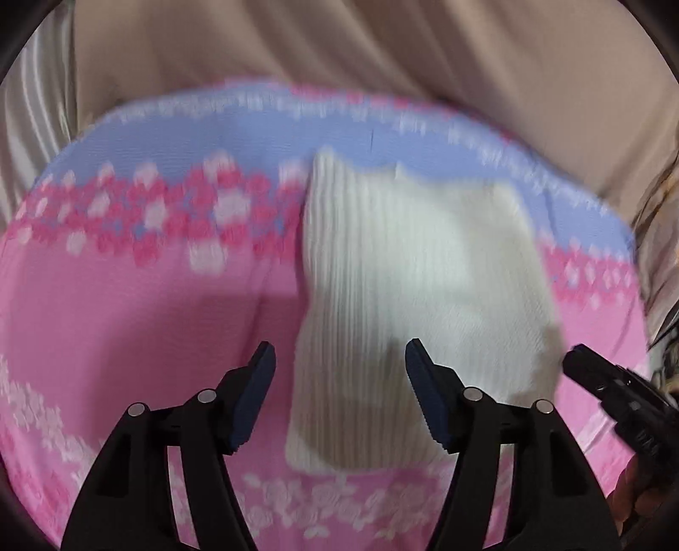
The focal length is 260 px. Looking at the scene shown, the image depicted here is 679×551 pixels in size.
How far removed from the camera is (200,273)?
19.5 centimetres

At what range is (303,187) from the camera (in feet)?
0.824

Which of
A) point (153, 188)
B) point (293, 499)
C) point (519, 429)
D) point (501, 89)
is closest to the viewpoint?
point (519, 429)

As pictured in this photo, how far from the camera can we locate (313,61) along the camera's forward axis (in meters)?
0.335

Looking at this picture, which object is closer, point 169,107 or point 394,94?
point 169,107

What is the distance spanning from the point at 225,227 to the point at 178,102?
261 millimetres

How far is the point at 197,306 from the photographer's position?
18.4cm

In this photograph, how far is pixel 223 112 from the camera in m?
0.265

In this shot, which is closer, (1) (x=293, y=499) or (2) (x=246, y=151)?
(1) (x=293, y=499)

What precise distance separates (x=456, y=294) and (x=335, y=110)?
11.19 inches

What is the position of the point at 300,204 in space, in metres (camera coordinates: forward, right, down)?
(0.242, -0.037, -0.070)

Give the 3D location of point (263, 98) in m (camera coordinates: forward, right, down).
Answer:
(0.284, -0.102, -0.242)

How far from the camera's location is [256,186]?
0.782ft

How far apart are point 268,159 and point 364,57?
0.275m

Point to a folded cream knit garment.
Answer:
(408, 297)

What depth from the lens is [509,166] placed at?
348 mm

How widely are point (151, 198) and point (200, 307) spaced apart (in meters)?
0.142

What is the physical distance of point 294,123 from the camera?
278 millimetres
